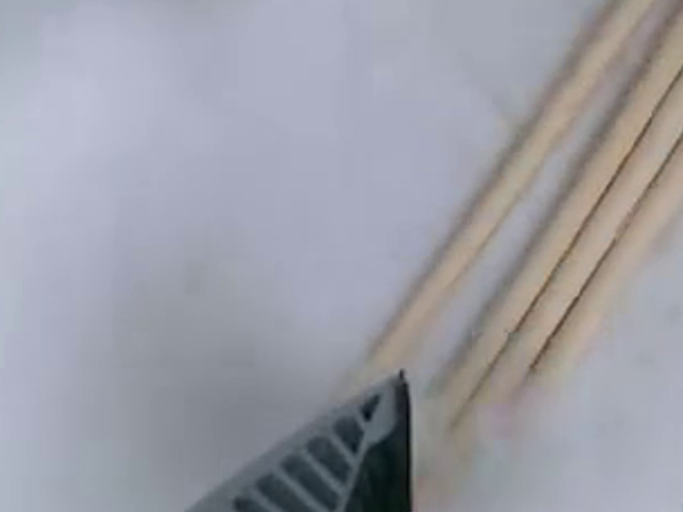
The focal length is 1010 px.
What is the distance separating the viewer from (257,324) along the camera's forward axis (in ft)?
0.706

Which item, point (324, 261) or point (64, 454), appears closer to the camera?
point (324, 261)

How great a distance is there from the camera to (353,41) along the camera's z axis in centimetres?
19.7

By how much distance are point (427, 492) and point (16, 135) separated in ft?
0.392

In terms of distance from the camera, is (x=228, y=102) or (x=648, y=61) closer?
(x=648, y=61)

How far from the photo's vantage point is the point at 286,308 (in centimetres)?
21.2

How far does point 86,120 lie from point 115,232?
2.5cm

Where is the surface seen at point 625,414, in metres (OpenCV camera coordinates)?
(0.052, 0.029, 0.183)

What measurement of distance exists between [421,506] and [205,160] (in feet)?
0.274

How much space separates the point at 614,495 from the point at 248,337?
0.266ft

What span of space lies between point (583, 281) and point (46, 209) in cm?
12.1

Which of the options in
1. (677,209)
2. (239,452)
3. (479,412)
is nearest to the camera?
(677,209)

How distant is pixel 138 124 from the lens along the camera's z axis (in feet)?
0.726

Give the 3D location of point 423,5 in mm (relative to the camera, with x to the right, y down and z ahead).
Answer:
(15, -47, 190)

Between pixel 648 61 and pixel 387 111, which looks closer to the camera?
pixel 648 61

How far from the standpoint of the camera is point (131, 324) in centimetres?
22.9

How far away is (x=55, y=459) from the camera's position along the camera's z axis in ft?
0.797

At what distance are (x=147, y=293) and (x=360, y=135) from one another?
0.200 ft

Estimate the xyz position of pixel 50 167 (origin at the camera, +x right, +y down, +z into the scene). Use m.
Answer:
(-0.063, -0.020, 0.233)

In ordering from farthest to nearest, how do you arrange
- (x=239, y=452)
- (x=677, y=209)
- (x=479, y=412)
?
(x=239, y=452), (x=479, y=412), (x=677, y=209)

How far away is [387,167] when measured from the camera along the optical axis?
198 mm

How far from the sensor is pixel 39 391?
242 millimetres

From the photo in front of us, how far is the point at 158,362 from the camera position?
227 millimetres
